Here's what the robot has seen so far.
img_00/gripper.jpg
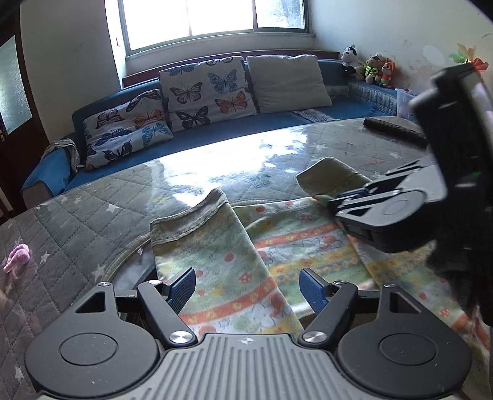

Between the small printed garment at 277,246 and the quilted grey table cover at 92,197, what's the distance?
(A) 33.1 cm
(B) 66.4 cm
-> (A) 33.1 cm
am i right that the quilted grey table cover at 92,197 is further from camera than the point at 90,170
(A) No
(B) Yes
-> (A) No
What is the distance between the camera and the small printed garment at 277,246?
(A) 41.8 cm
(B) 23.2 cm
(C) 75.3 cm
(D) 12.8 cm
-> (B) 23.2 cm
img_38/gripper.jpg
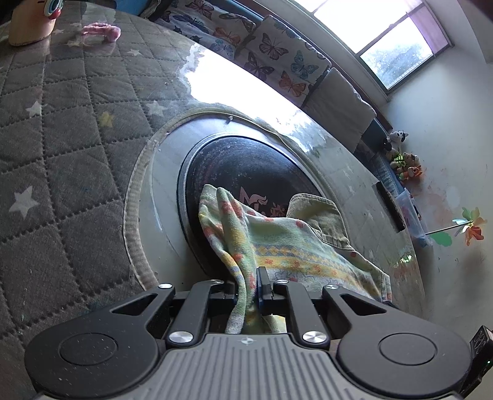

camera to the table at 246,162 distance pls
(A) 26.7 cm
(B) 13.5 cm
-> (A) 26.7 cm
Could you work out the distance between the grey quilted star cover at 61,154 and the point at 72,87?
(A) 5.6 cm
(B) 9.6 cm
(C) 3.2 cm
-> (B) 9.6 cm
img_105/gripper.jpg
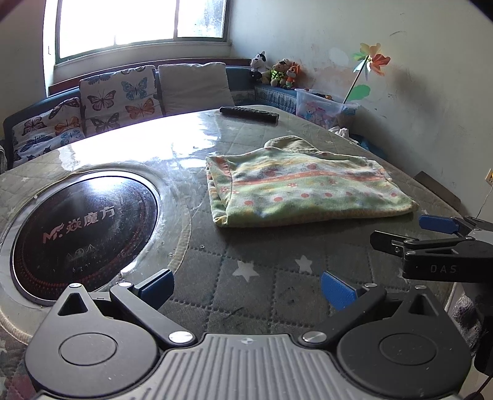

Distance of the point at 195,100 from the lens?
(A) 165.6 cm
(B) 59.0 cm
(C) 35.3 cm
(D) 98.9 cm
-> (A) 165.6 cm
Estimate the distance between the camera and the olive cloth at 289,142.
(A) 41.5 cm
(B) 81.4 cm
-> (A) 41.5 cm
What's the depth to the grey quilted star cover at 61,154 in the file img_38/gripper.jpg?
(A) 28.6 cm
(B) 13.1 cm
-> (B) 13.1 cm
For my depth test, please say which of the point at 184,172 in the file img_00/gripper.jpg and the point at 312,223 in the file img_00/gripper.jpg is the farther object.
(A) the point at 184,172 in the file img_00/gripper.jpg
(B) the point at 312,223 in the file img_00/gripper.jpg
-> (A) the point at 184,172 in the file img_00/gripper.jpg
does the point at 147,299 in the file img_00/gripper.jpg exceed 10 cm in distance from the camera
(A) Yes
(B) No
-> (B) No
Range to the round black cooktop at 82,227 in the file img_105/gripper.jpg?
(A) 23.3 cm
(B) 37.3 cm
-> (A) 23.3 cm
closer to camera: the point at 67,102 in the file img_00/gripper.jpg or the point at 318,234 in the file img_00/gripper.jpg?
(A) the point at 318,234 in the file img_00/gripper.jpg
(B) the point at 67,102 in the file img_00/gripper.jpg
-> (A) the point at 318,234 in the file img_00/gripper.jpg
